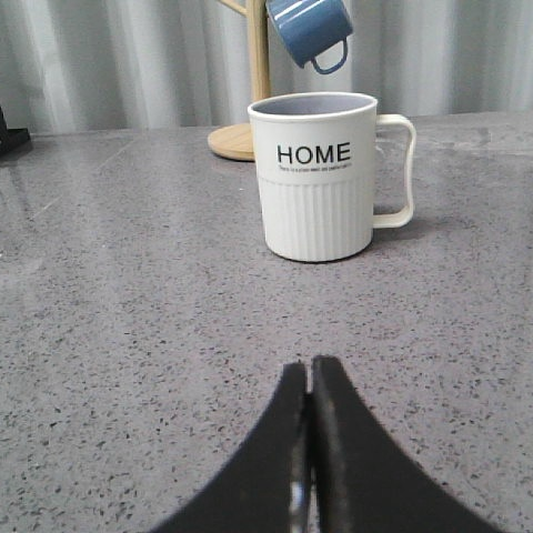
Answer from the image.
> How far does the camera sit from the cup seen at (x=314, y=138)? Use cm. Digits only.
32.0
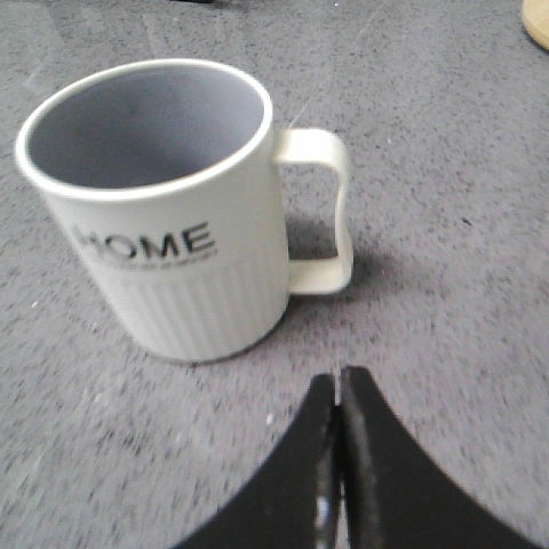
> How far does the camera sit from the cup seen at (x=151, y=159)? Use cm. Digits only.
22.9
